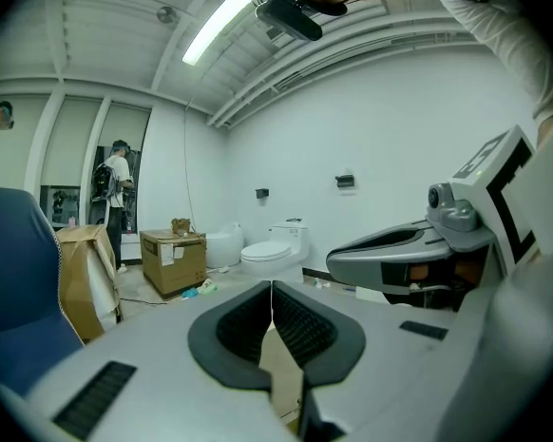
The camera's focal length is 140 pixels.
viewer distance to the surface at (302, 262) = 1.8 m
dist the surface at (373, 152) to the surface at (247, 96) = 2.1 m
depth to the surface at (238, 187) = 2.5 m
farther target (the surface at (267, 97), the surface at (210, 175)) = The surface at (210, 175)
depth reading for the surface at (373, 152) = 1.2 m
